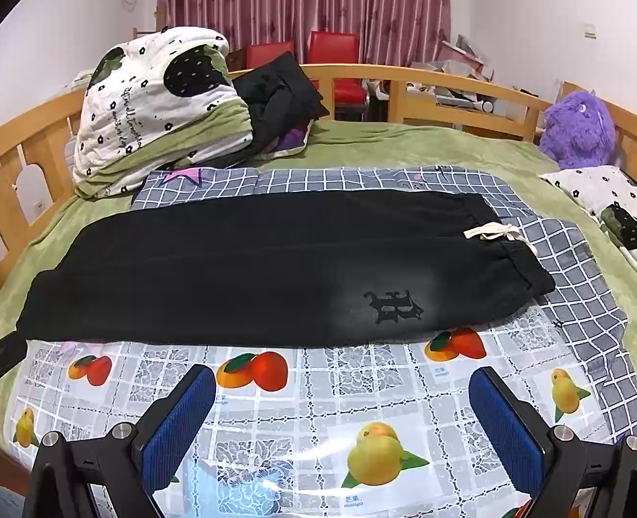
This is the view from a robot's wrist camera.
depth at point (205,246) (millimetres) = 481
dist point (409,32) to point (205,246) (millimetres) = 2431
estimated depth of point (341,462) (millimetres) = 230
